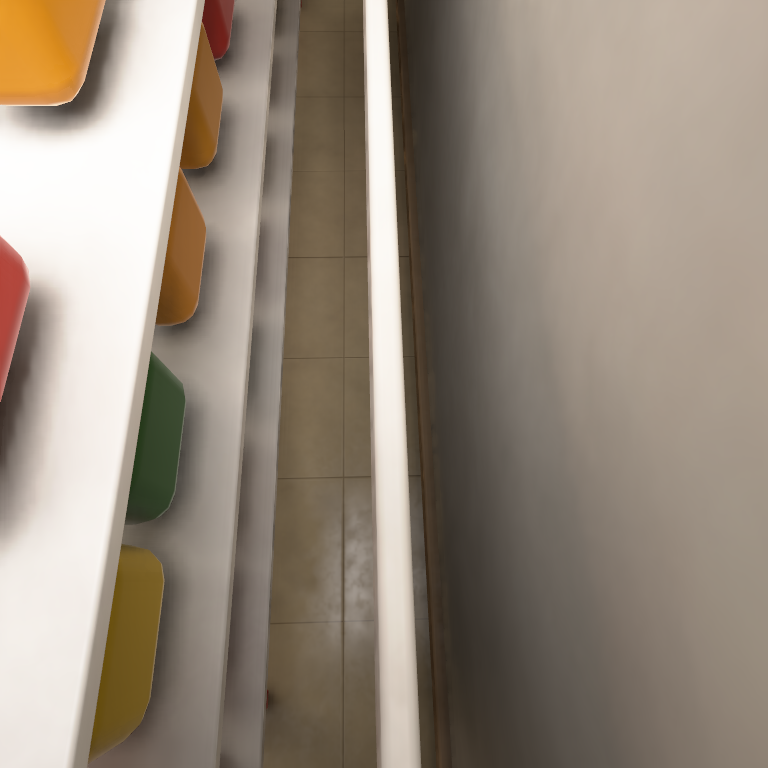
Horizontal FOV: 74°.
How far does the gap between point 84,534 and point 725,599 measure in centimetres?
47.2

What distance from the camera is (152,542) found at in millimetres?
804

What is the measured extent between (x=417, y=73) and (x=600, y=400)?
192.6 cm

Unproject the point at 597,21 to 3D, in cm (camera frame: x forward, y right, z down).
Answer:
(45.0, 19.0, -32.2)

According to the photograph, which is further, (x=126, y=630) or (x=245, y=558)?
(x=245, y=558)

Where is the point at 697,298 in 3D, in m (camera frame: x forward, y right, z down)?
(0.320, 0.198, -0.054)

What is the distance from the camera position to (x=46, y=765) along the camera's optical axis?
0.37 m

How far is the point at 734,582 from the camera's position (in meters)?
0.29

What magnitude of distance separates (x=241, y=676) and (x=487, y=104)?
1.18m

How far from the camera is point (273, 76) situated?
65.28 inches

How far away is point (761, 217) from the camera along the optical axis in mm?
267

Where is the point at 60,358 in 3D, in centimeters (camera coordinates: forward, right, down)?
(48.3, -30.9, -2.4)

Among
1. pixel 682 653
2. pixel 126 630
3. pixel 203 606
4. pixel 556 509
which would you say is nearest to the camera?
pixel 682 653

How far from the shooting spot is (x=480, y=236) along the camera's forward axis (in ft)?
3.03

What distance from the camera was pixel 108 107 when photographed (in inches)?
23.65

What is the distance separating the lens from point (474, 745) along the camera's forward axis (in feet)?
3.48

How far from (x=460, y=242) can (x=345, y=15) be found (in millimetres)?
2189

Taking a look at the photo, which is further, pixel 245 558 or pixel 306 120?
pixel 306 120

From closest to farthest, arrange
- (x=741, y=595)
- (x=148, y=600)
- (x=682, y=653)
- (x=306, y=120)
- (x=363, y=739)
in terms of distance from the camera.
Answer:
(x=741, y=595) → (x=682, y=653) → (x=148, y=600) → (x=363, y=739) → (x=306, y=120)

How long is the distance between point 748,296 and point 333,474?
1552 millimetres

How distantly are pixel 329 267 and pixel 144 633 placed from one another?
1.59 metres

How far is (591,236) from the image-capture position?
0.47m

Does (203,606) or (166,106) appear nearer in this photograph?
(166,106)
